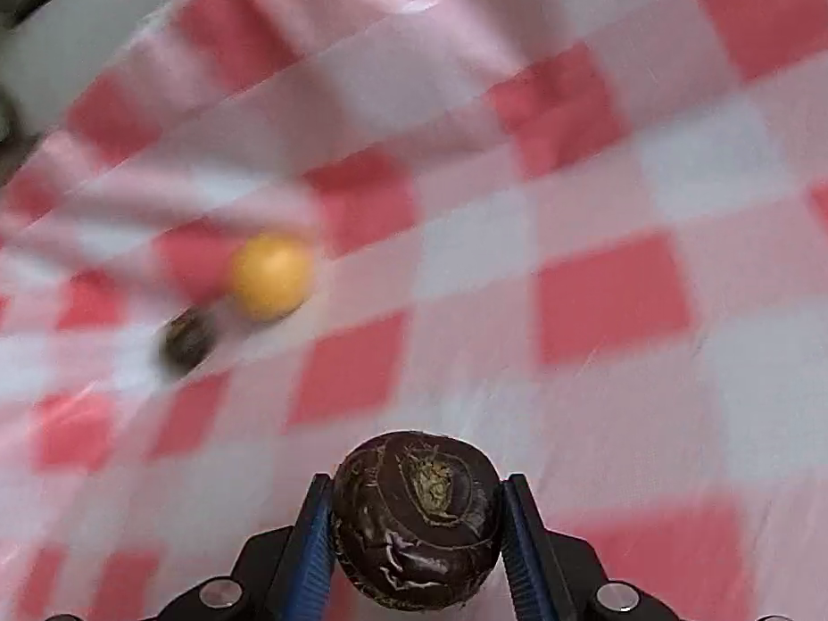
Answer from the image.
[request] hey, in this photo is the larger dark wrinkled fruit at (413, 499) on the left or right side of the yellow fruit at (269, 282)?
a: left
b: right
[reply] b
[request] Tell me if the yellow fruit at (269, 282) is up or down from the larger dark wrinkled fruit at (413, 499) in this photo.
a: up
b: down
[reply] a
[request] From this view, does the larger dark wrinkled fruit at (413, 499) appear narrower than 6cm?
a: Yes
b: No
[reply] a
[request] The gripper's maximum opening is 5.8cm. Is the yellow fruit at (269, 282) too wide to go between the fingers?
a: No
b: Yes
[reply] a
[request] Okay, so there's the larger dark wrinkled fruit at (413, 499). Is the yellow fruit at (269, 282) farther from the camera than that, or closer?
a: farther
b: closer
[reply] a
